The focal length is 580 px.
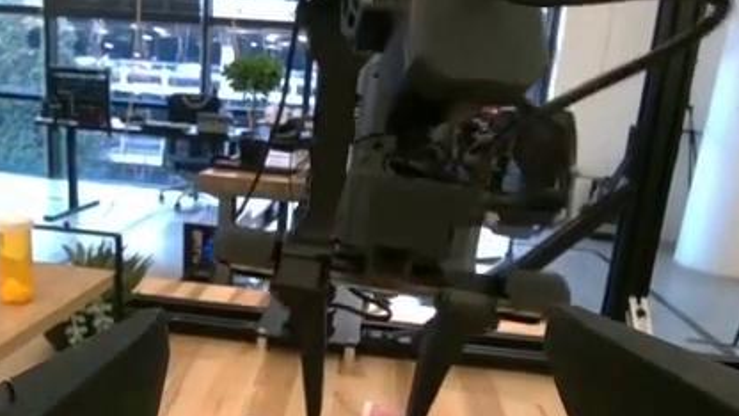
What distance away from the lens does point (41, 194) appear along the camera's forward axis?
14.068 feet

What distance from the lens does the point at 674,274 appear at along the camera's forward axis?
13.802ft

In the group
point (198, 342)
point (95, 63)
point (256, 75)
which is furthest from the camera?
point (95, 63)

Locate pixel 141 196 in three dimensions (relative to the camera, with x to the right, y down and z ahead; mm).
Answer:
(-1785, -90, 4324)

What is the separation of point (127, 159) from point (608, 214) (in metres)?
4.25

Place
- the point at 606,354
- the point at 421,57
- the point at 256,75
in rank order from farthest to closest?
the point at 256,75 > the point at 421,57 > the point at 606,354

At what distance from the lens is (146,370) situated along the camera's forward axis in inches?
3.53

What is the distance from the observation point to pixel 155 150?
4310mm

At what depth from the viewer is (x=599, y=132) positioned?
14.227 feet

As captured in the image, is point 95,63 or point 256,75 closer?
point 256,75

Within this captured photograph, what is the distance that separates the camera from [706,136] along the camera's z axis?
4.11 meters

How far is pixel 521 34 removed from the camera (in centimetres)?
25.2

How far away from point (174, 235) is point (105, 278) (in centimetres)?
345.1

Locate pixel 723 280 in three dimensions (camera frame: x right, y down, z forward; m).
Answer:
(2.336, 0.487, 4.071)

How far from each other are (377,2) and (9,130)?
16.466 ft

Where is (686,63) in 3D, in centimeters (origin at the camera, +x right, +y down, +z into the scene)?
(32.4, -14.8, 63.8)

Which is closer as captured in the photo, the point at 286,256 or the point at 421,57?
the point at 421,57

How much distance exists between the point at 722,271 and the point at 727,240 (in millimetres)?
203

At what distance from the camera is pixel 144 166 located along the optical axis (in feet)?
14.19

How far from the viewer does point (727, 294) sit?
3.93 meters

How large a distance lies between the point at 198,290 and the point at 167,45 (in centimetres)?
392.7

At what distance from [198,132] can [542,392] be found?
3.66 meters

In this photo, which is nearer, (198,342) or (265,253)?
(265,253)
